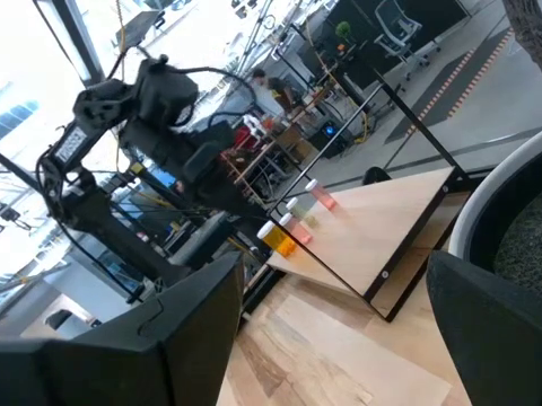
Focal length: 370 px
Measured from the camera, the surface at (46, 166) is 2.1 feet away.
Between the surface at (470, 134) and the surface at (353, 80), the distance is 6.0 feet.
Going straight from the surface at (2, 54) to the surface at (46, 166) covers 11.3 feet.
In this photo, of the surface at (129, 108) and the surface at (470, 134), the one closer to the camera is the surface at (129, 108).
